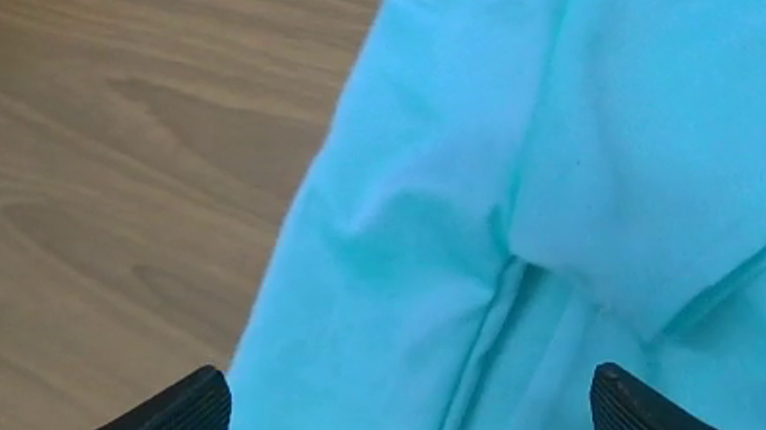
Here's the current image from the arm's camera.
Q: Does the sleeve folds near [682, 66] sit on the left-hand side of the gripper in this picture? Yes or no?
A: no
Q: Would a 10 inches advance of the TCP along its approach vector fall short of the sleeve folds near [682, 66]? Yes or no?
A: no
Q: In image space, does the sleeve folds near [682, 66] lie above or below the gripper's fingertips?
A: above
